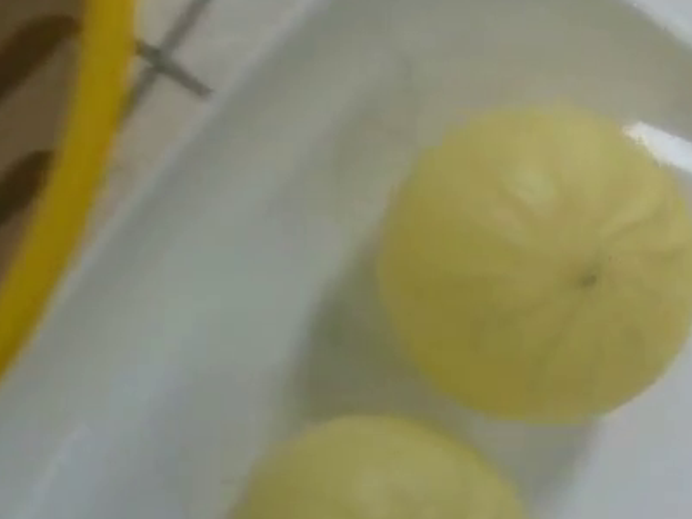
Depth reading at pixel (x=245, y=467)? Reply in plain English.
Answer:
Roughly 0.279 metres from the viewpoint.
Depth estimate for pixel (x=14, y=478), please. Reply in plain English.
Answer:
The camera is 0.274 metres from pixel (x=14, y=478).
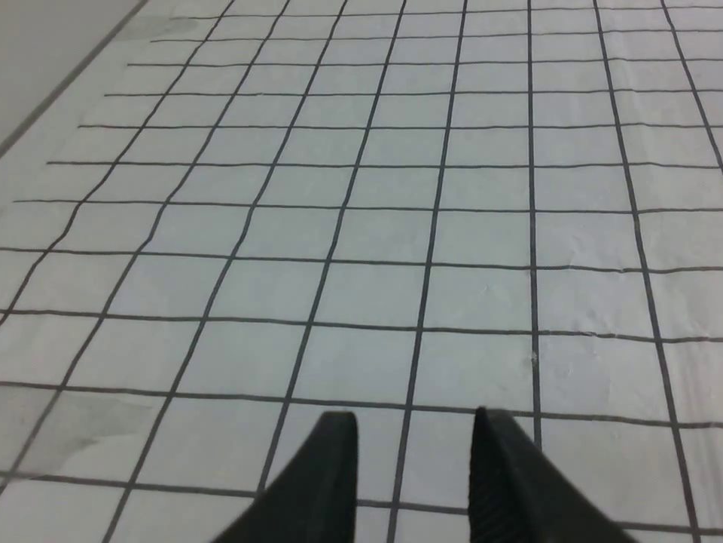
Depth reading at pixel (x=392, y=34)? Reply in plain English.
Answer:
Roughly 0.482 metres from the viewpoint.
Depth estimate for pixel (x=277, y=505), please. Reply in plain English.
Answer:
The camera is 0.083 metres from pixel (x=277, y=505).
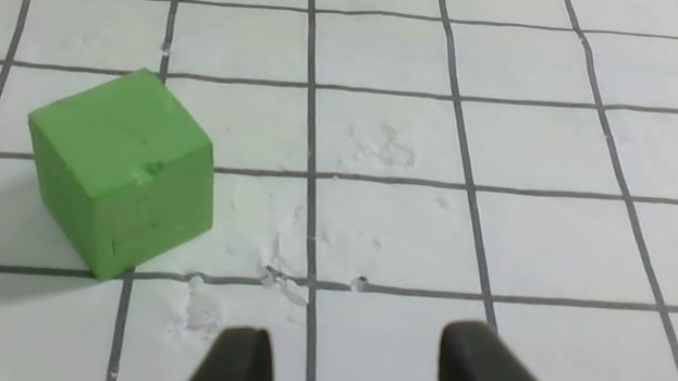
Depth reading at pixel (x=364, y=77)? Reply in plain English.
Answer:
Roughly 0.321 metres from the viewpoint.
Depth estimate for pixel (x=139, y=94), please. Reply in plain English.
Answer:
The camera is 0.251 metres from pixel (x=139, y=94).
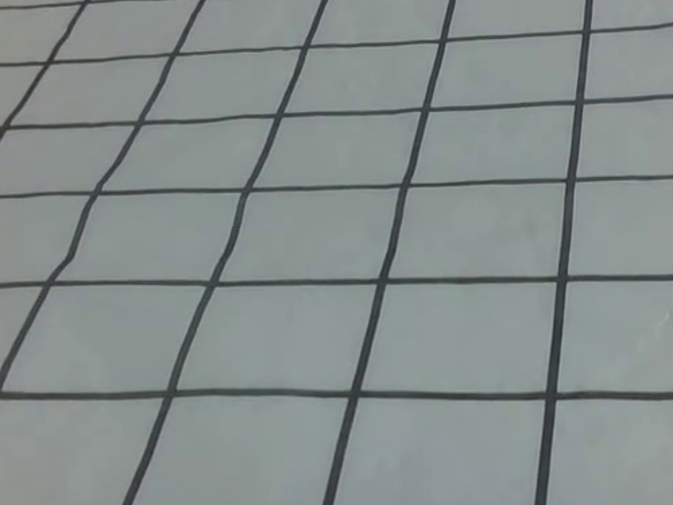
Depth reading at pixel (x=86, y=396)? Reply in plain English.
Answer:
Roughly 0.298 metres from the viewpoint.
Depth estimate for pixel (x=522, y=315), please. Reply in plain English.
Answer:
The camera is 0.293 metres from pixel (x=522, y=315).
